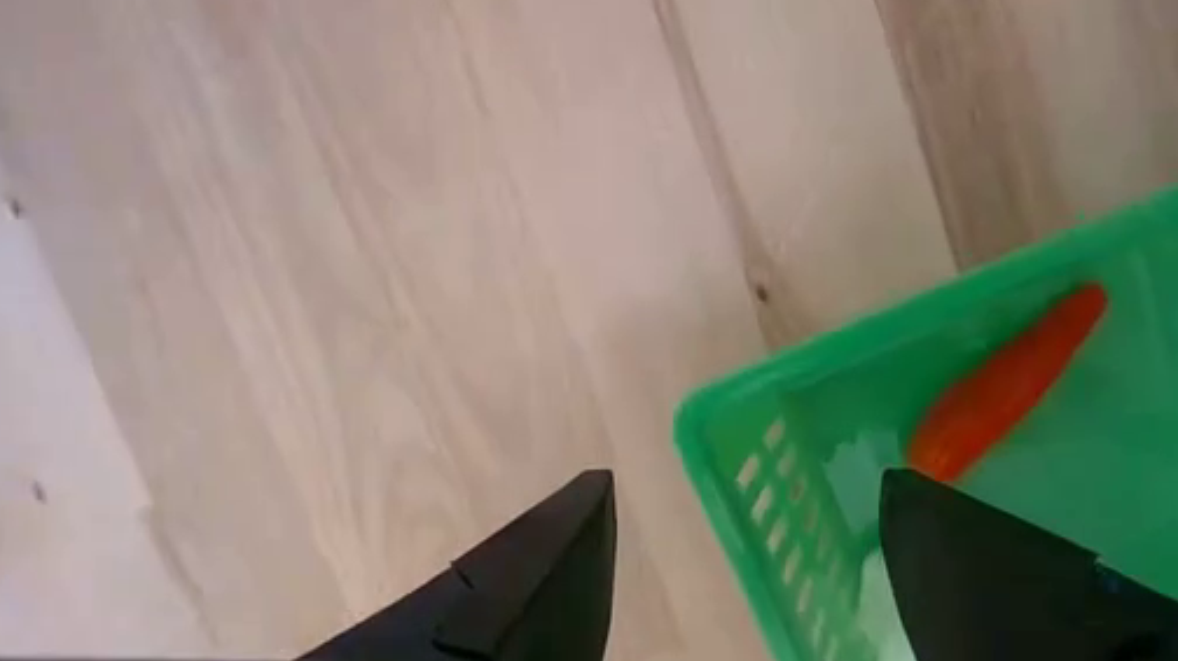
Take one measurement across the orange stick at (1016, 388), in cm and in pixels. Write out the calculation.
True span ≈ 1.5 cm
Edge pixels: (990, 358), (1033, 407)
Span in the image = √((1033 − 990)² + (407 − 358)²) = 65 px
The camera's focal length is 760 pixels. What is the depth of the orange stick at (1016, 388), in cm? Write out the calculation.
Depth = focal length × true span / span in the image = 760 × 1.5 / 65 = 17.5 cm
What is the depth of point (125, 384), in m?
0.217
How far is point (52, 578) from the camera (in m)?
0.234
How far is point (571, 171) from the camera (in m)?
0.186
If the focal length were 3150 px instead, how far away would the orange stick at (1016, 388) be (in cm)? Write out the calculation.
Depth = focal length × true span / span in the image = 3150 × 1.5 / 65 = 72.7 cm
